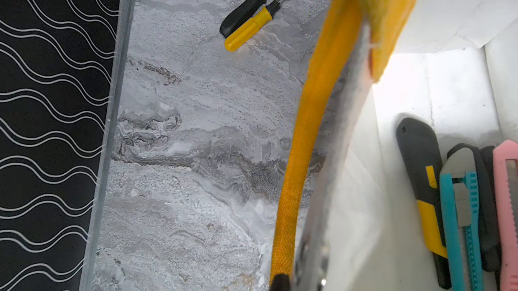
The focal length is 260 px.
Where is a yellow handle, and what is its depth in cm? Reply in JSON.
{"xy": [249, 28], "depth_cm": 35.1}
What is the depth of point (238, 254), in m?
0.30
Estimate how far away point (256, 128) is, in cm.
33.2
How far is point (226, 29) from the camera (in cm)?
35.5
